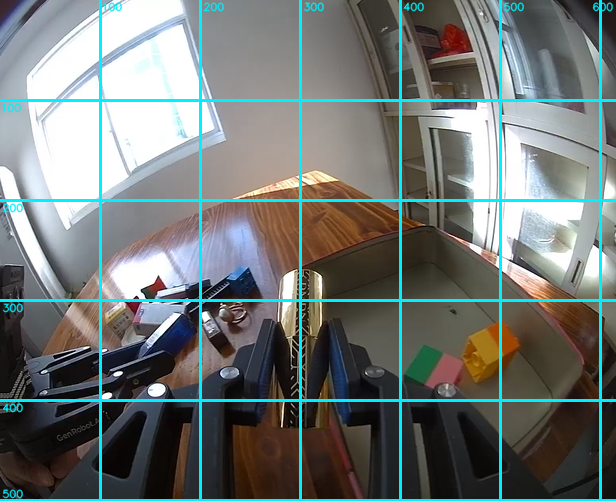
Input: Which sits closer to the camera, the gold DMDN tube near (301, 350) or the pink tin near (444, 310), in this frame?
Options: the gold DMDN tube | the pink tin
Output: the gold DMDN tube
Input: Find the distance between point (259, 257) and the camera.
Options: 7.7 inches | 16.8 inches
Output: 16.8 inches
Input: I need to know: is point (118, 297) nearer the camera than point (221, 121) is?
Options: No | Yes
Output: Yes
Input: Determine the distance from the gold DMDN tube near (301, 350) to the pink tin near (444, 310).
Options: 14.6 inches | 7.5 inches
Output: 7.5 inches
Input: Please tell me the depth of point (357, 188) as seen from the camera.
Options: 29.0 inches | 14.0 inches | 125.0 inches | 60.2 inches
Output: 60.2 inches
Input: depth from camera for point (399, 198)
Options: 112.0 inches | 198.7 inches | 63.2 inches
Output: 63.2 inches
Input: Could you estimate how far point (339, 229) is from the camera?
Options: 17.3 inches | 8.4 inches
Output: 17.3 inches
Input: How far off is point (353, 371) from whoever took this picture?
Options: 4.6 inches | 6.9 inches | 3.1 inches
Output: 3.1 inches
